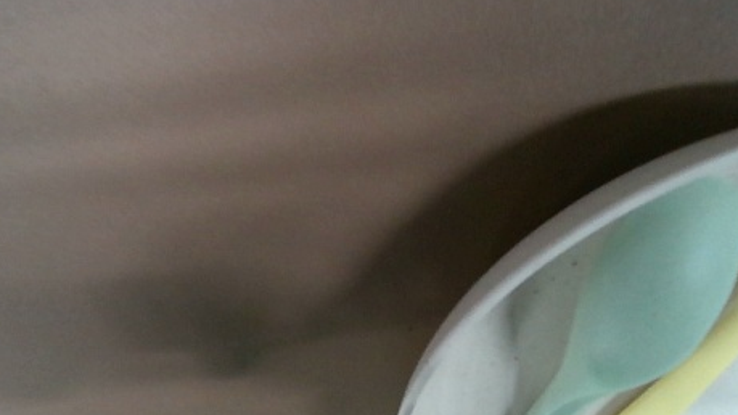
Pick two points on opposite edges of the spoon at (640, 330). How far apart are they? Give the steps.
True span ≈ 3.1 cm
Opposite edges: (580, 300), (689, 354)
Span in the image = √((689 - 580)² + (354 - 300)²) = 122 px
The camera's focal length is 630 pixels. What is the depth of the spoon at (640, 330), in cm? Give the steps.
Distance = focal length × true span / span in the image = 630 × 3.1 / 122 = 16.0 cm
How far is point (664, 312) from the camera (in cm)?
15.0
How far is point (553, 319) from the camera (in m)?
0.18
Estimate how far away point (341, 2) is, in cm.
12.1
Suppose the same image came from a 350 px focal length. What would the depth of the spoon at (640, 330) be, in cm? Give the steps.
Distance = focal length × true span / span in the image = 350 × 3.1 / 122 = 8.9 cm
